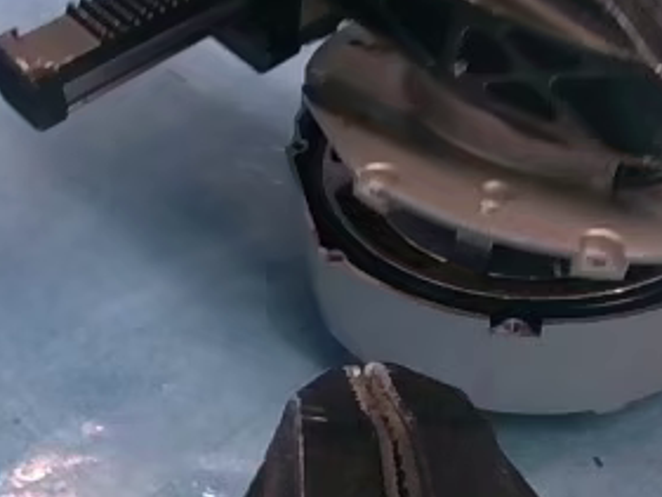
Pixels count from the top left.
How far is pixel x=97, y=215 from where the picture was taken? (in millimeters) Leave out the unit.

230

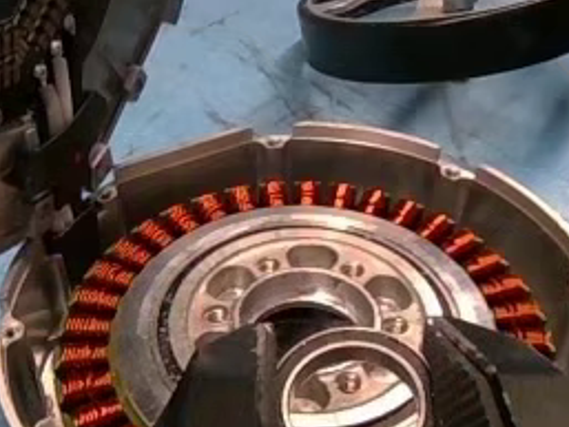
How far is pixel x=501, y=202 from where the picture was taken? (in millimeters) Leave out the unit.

155

